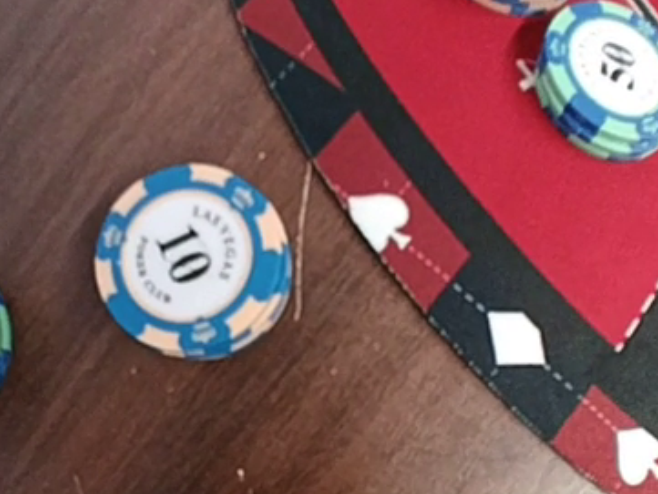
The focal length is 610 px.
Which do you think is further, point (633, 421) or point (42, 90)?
point (42, 90)

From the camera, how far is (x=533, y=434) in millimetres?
132

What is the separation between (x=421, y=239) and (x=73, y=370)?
0.088 metres

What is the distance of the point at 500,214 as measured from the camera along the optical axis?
142 mm

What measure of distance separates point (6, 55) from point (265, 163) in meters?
0.086

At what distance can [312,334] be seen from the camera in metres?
0.137

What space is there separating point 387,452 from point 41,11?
6.07 inches

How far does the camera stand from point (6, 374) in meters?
0.134

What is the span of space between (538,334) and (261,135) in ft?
0.265

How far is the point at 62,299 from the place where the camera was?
13.9 cm

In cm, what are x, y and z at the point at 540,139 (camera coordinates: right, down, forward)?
(5.3, -2.7, 14.6)

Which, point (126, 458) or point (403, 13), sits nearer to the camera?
point (126, 458)

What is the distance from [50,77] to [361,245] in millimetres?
97

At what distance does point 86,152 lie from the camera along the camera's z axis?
14.8 cm

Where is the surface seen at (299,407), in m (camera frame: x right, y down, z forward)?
(-0.006, 0.036, 0.134)

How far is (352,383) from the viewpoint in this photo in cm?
13.5

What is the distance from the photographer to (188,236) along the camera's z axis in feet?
0.411

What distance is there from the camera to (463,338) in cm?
13.5

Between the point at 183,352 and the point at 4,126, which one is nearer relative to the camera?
the point at 183,352

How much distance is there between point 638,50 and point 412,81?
61 mm

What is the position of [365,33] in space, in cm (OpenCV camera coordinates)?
(1.0, -5.5, 15.3)
